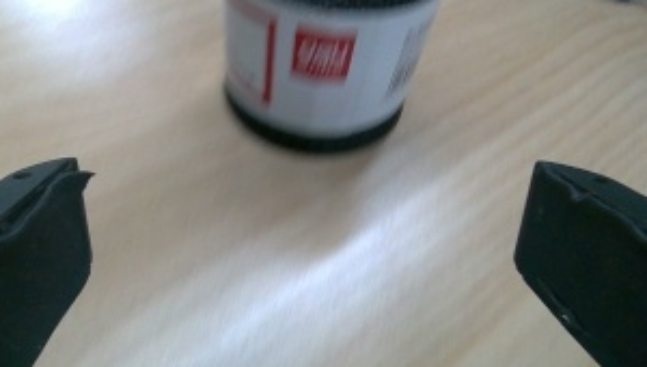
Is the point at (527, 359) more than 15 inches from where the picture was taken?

no

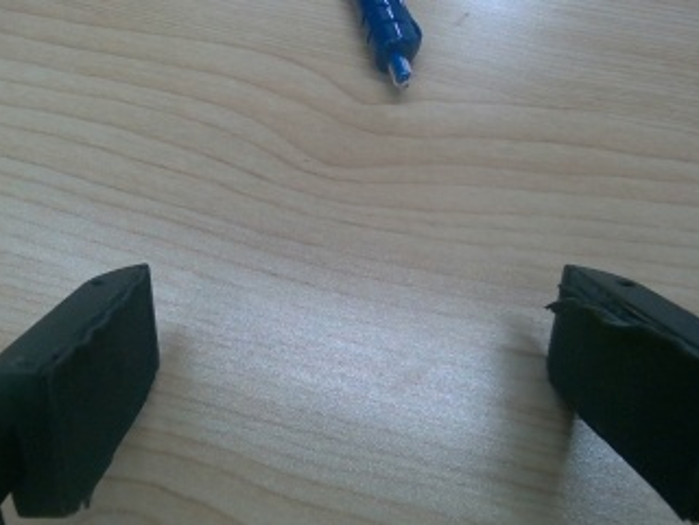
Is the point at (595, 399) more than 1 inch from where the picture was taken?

yes

